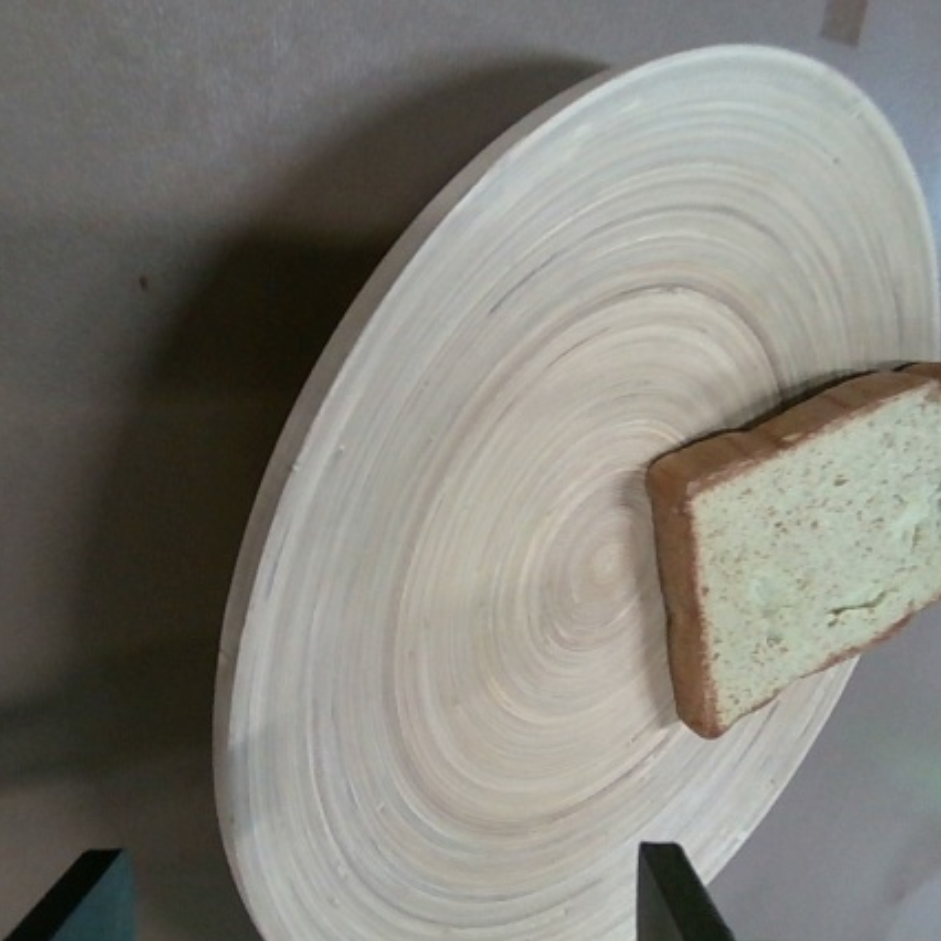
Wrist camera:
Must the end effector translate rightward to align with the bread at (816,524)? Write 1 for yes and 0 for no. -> 1
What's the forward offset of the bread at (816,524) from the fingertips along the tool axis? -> In the pointing direction, the distance still to close between the jaws and the bread at (816,524) is 138 mm.
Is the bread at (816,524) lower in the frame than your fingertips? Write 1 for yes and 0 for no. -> 0.
